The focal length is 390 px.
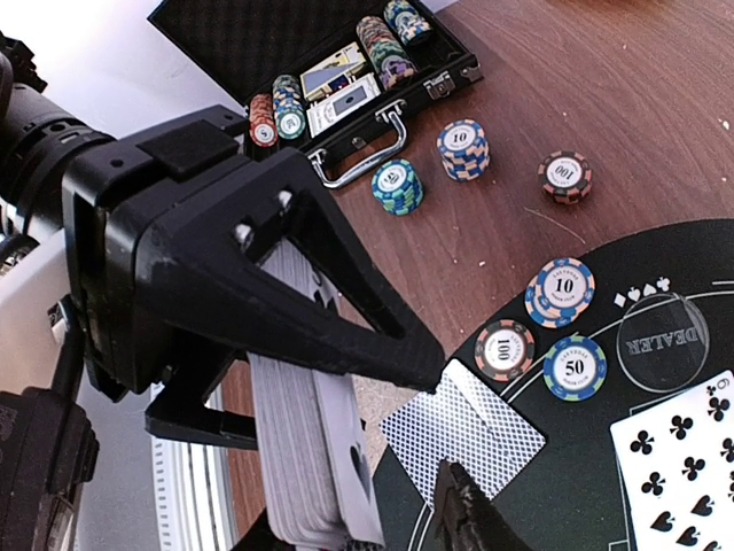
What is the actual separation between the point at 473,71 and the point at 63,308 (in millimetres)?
376

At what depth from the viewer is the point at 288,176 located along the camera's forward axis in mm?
106

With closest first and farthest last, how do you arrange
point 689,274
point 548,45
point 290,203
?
point 290,203 → point 689,274 → point 548,45

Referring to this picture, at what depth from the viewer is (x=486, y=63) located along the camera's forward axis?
0.35m

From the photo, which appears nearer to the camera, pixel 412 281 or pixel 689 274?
pixel 689 274

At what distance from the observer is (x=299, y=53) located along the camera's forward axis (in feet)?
1.60

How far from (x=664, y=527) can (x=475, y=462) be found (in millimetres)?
130

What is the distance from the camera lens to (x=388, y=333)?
4.29 inches

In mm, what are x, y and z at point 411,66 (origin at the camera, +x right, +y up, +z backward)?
(40, 212, -362)

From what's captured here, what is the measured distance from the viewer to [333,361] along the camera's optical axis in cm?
9.0

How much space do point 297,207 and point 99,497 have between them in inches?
25.26

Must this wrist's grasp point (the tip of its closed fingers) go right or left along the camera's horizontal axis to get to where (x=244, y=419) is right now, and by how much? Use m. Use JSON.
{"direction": "left", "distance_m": 0.046}

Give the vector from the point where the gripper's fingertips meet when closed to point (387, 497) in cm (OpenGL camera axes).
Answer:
(0.9, -10.4, -15.1)

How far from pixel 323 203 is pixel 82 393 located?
0.76m

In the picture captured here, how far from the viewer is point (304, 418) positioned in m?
0.08

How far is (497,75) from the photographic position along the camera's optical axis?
341mm

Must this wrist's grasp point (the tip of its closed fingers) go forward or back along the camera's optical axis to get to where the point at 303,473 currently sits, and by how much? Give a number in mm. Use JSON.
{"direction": "back", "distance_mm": 20}

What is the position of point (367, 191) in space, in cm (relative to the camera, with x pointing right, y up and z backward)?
(-0.5, 7.8, -37.0)

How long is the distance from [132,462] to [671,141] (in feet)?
2.25

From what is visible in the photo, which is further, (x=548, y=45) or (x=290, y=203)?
(x=548, y=45)

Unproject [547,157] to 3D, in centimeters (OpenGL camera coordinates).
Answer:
(13.2, 8.6, -26.6)

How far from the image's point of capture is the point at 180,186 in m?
0.08

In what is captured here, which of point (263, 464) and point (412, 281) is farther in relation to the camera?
point (412, 281)

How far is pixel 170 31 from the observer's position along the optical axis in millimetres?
409

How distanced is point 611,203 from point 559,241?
1.96 inches

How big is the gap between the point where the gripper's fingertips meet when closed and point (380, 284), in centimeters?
5.5

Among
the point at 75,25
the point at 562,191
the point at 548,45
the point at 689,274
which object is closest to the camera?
the point at 689,274
